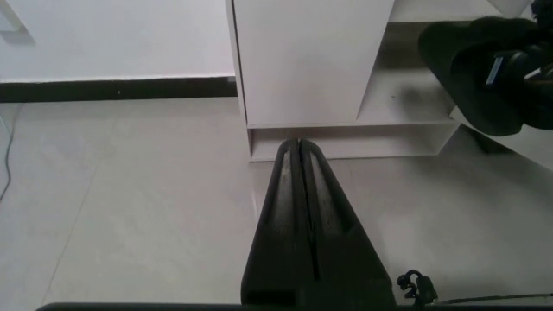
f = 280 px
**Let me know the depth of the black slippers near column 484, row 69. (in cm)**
Around 33.0 centimetres.

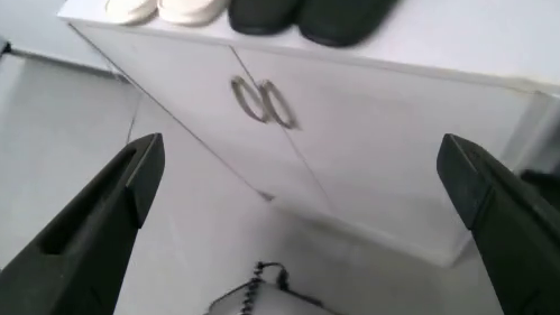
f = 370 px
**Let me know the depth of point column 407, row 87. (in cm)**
Around 34.6 centimetres.

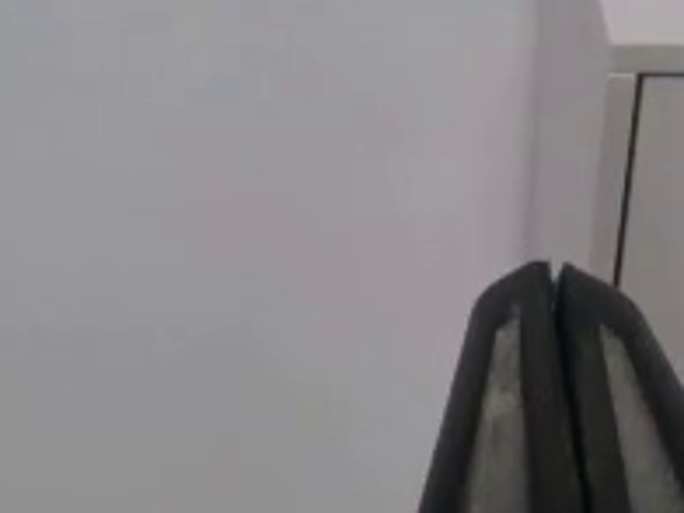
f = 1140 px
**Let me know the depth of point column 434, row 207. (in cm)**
Around 66.7 centimetres.

